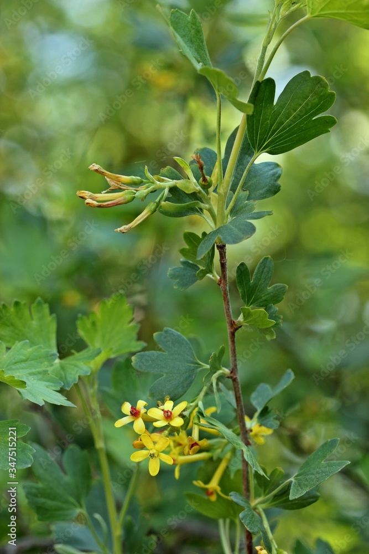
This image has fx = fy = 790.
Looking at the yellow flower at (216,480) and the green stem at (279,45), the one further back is the yellow flower.
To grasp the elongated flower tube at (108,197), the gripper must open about 0.004 m.
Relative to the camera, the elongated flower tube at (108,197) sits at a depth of 0.241 m.
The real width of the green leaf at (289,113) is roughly 0.030 m.
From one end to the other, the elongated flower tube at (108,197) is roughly 0.016 m.
